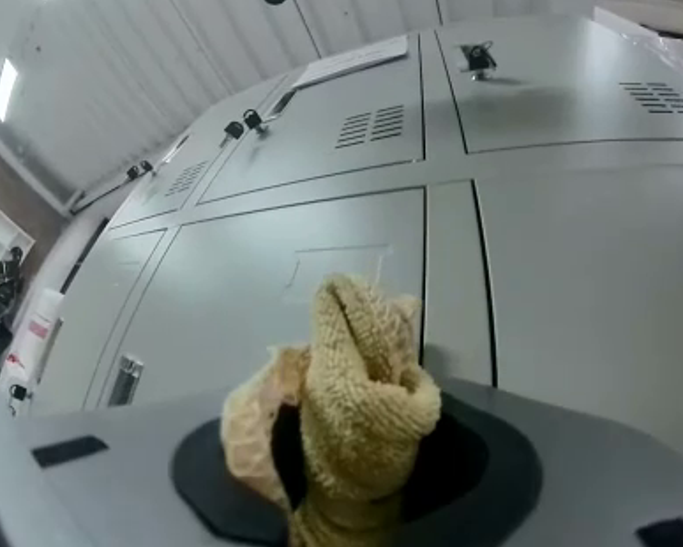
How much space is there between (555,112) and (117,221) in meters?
0.65

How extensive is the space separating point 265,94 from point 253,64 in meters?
1.45

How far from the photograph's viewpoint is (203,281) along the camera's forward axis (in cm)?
21.0

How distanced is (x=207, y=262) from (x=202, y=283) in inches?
0.86

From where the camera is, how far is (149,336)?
20.4cm

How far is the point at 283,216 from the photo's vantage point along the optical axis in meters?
0.21

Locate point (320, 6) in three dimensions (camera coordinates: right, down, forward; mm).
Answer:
(-150, -1455, 1056)

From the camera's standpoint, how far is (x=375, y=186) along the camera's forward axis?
0.617 ft

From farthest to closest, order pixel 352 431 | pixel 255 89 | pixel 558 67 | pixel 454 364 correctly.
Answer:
pixel 255 89 > pixel 558 67 > pixel 454 364 > pixel 352 431

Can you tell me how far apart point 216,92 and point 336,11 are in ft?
3.51

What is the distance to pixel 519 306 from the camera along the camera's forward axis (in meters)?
0.11

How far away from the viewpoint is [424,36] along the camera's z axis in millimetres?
359

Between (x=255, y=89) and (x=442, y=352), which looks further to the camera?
(x=255, y=89)

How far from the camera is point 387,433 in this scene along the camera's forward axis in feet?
0.23

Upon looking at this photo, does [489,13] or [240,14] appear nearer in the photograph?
[489,13]

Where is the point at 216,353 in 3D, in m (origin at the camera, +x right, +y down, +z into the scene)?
(-0.082, 0.053, 0.166)

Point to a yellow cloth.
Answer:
(350,399)

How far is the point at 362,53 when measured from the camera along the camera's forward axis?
1.289ft
